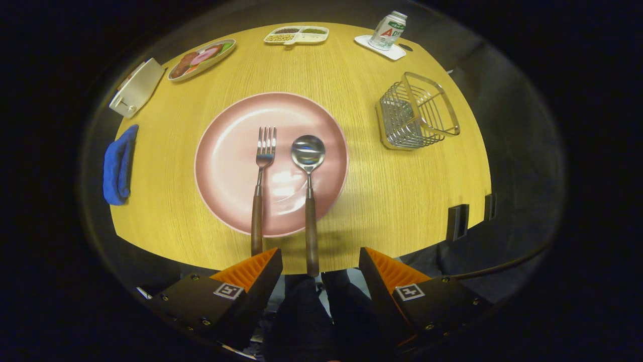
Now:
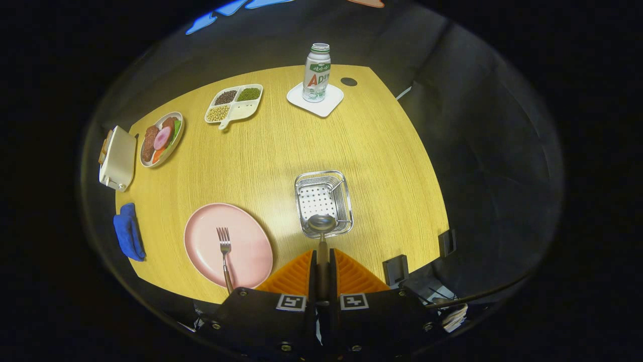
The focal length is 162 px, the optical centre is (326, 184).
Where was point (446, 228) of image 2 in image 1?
[490, 191]
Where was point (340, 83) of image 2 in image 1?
[399, 46]
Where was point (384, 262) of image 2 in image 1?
[449, 208]
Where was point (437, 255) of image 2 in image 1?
[483, 216]
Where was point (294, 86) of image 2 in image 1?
[361, 35]
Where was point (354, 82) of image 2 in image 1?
[411, 49]
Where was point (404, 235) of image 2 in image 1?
[465, 182]
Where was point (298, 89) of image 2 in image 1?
[365, 37]
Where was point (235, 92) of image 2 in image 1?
[298, 29]
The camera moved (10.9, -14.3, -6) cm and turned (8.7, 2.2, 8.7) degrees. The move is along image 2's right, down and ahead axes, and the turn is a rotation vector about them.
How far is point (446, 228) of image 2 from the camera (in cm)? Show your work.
Match in image 1: (490, 191)
Lens distortion: too large to triangulate
Depth ≈ 34.2 cm
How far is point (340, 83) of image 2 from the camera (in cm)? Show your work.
Match in image 1: (399, 46)
Lens distortion: too large to triangulate
Depth ≈ 43.4 cm
